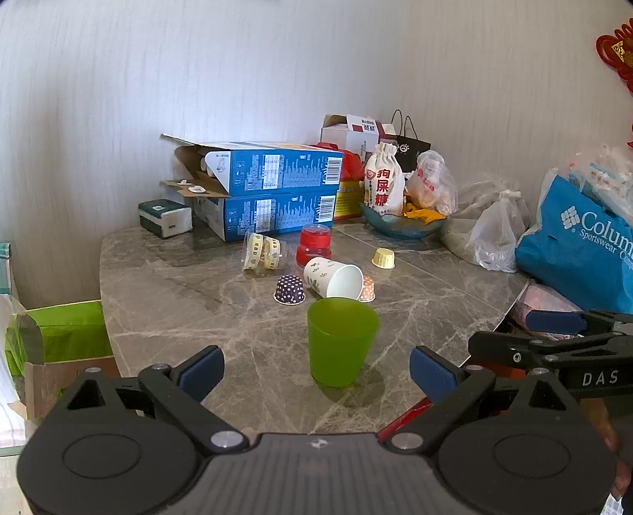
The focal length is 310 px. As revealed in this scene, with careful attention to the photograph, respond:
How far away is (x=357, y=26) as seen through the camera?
0.907 metres

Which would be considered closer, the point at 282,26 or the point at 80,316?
the point at 80,316

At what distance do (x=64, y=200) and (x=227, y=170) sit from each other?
454 millimetres

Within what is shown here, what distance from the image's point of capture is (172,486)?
0.130 feet

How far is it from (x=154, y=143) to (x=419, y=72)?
1.034 metres

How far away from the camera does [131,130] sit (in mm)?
626

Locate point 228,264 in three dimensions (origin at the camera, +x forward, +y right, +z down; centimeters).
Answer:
(56.8, -16.7, 1.2)

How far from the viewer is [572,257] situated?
0.525 meters

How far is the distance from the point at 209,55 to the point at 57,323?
0.740m

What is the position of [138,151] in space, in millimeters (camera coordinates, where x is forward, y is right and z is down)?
(662, -456, -282)

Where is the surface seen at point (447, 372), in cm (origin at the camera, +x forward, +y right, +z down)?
(10.1, 4.9, 4.2)

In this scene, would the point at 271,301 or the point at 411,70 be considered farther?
the point at 411,70

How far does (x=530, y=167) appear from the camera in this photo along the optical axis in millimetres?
821

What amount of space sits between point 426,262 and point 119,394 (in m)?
0.678

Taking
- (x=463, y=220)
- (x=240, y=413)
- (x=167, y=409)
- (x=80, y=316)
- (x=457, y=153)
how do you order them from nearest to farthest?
(x=167, y=409) < (x=240, y=413) < (x=80, y=316) < (x=463, y=220) < (x=457, y=153)

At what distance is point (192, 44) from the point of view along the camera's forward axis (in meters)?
0.625

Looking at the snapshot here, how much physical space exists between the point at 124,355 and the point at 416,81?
4.328ft

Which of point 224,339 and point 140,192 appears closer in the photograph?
point 224,339

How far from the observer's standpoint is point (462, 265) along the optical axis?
680mm

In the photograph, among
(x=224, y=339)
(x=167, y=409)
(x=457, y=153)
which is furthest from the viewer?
(x=457, y=153)

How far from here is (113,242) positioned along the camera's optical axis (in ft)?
2.020

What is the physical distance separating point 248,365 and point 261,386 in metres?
0.037

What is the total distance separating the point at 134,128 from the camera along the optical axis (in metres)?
0.629
